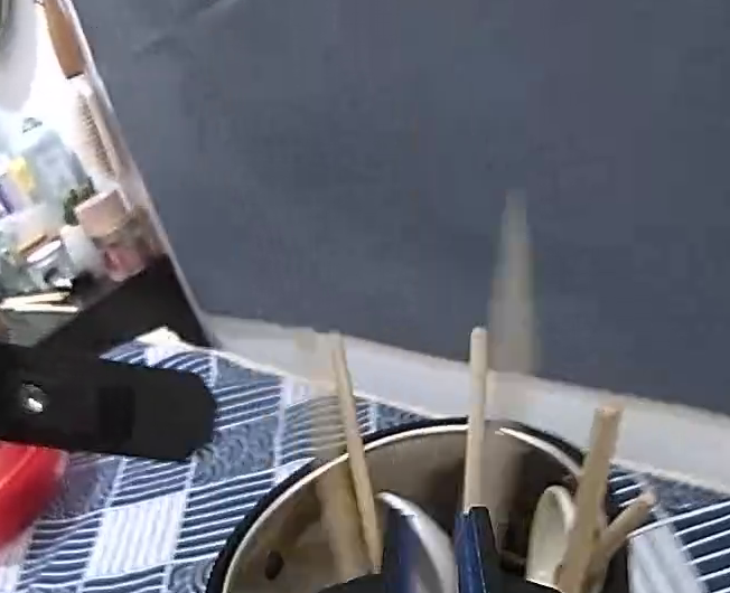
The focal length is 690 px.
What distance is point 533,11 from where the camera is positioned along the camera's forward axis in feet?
1.039

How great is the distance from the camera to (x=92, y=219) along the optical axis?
2.508 feet

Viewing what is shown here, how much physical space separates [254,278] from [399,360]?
19.1 cm

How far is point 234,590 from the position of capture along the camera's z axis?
166 mm

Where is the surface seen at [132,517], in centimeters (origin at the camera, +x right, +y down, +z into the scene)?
(-17.5, 16.0, 47.3)

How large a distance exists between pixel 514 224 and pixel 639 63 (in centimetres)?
13.5

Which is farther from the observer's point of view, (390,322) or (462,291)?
(390,322)

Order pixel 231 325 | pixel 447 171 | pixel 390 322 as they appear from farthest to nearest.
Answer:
pixel 231 325 > pixel 390 322 > pixel 447 171

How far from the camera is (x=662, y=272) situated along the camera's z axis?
0.342 metres

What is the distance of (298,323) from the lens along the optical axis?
2.147 ft

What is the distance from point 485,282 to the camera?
0.447 m

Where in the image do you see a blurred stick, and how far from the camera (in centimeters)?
[515,276], 42.4 centimeters

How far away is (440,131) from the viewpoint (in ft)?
1.328

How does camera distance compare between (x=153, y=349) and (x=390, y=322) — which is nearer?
(x=390, y=322)

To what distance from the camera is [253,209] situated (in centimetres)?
60.6

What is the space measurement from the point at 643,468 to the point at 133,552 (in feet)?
1.119

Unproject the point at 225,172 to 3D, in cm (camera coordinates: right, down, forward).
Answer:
(-12.6, -11.2, 60.8)

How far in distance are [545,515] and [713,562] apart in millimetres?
178
